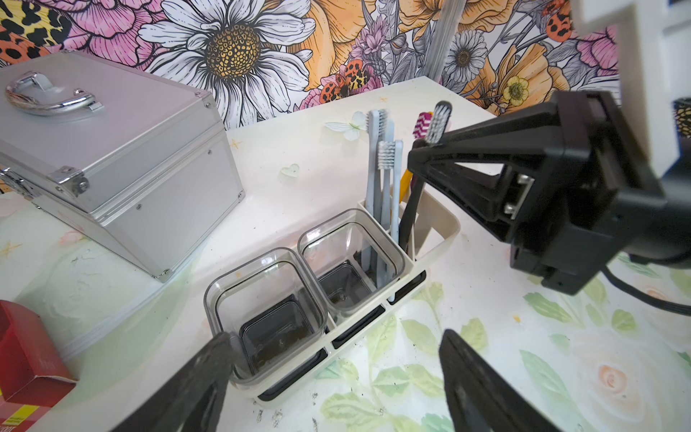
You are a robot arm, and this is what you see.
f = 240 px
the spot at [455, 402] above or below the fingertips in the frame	below
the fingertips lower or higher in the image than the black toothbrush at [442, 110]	lower
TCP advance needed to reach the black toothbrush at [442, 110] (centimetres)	10
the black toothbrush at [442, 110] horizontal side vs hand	right
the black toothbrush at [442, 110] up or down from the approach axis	up
